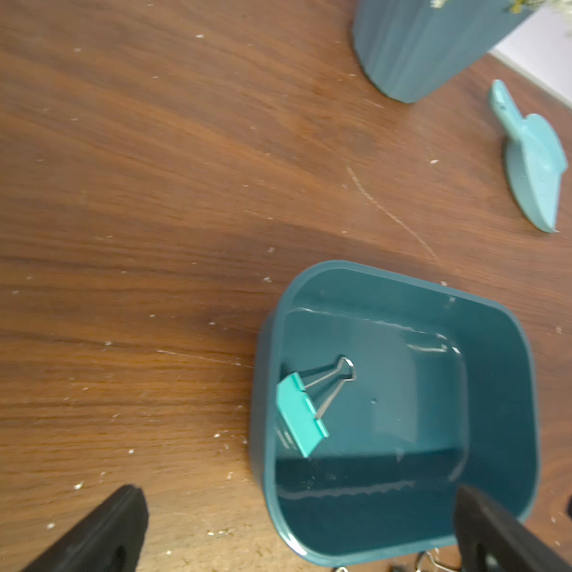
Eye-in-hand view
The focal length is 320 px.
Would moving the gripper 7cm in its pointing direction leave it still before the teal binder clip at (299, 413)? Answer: yes
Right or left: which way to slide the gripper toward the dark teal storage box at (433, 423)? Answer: right
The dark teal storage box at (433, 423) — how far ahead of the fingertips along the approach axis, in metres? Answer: 0.161m
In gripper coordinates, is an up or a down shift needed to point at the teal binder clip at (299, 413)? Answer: down
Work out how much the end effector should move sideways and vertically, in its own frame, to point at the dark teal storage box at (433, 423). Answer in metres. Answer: right by 0.130m / down by 0.141m
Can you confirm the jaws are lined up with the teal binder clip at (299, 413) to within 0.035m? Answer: no
